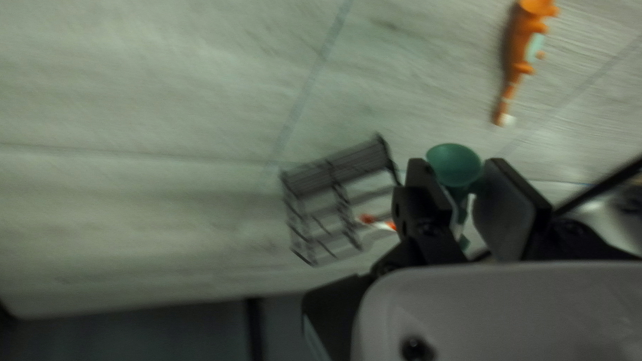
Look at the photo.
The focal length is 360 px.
(1) How much distance separates the camera from the spot at 561,288 (cm)? Answer in JSON.
Solution: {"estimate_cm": 7.7}
(2) how much further back is the spot at 43,278 compared to the spot at 404,85
[cm] Answer in JSON.
Solution: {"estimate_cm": 16.6}
(3) If I'm looking through this camera, how far away is the spot at 141,247 (cm)? Answer in JSON.
Solution: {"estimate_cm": 48.8}
(4) What depth would a depth sensor at the camera report for the spot at 164,134 (cm)? Answer in JSON.
Solution: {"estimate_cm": 32.2}
